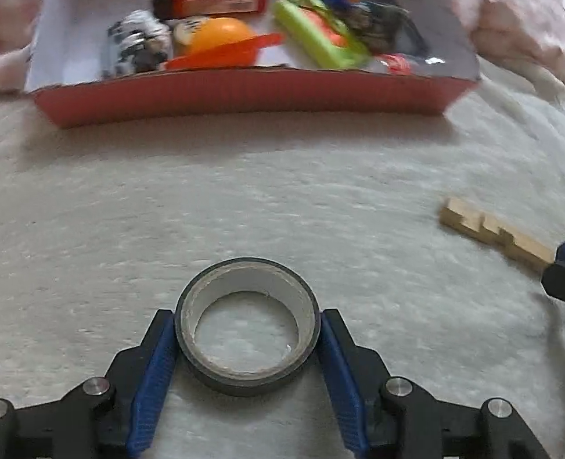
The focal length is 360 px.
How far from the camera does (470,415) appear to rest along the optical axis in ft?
0.236

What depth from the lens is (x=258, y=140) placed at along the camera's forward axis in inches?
7.67

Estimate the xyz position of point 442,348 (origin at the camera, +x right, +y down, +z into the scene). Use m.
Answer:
(0.068, 0.050, 0.133)

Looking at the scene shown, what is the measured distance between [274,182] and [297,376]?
0.096 meters

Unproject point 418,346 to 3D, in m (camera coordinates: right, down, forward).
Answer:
(0.056, 0.047, 0.133)

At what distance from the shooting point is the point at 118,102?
0.174 metres

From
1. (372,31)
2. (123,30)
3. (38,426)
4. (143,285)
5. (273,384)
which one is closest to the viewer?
(38,426)

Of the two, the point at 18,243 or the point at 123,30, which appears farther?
the point at 123,30

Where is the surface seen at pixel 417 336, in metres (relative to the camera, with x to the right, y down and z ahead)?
(0.057, 0.044, 0.136)

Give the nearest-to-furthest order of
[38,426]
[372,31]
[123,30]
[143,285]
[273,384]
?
[38,426] < [273,384] < [143,285] < [123,30] < [372,31]

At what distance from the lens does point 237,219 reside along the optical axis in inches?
6.33

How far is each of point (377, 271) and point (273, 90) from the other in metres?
0.113

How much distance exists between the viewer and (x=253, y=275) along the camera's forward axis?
133 millimetres

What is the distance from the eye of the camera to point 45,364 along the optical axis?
0.106 meters

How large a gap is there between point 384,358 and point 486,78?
30.2 centimetres

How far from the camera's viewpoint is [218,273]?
12.8 centimetres

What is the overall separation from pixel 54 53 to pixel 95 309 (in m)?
0.171

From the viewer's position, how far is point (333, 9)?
0.707 feet

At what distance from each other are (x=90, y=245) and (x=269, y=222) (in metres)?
0.082

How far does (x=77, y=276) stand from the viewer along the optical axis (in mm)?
132

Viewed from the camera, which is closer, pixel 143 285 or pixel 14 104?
pixel 143 285

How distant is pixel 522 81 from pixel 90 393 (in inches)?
18.69

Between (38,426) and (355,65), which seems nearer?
(38,426)
